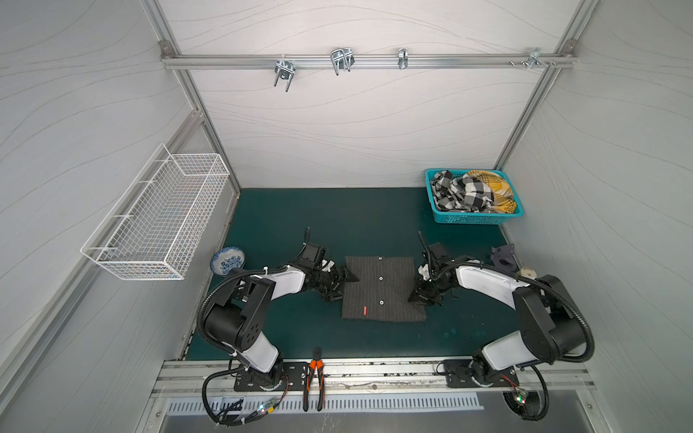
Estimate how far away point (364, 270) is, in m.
0.941
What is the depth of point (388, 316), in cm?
83.5
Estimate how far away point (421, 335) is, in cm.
82.6
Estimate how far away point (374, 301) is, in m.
0.858
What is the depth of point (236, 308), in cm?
47.5
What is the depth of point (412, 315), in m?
0.839
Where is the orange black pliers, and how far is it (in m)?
(317, 362), 0.765 m
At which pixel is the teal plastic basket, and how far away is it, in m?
(440, 217), 1.070 m
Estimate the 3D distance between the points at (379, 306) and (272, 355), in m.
0.351
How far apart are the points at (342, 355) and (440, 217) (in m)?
0.625
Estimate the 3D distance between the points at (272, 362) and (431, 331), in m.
0.487
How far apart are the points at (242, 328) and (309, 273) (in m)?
0.259
